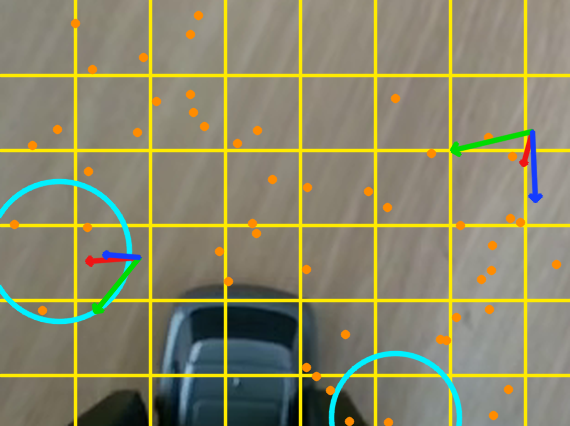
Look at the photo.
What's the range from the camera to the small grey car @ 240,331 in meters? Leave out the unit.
0.107
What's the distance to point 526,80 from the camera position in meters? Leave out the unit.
0.130
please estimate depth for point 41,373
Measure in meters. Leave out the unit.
0.117
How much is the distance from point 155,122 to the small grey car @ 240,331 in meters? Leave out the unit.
0.039
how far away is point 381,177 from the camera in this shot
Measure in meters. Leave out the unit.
0.126
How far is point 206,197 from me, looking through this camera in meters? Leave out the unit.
0.122
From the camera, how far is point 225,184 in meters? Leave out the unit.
0.122
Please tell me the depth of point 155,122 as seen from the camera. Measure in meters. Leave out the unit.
0.121
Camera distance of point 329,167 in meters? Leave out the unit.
0.125
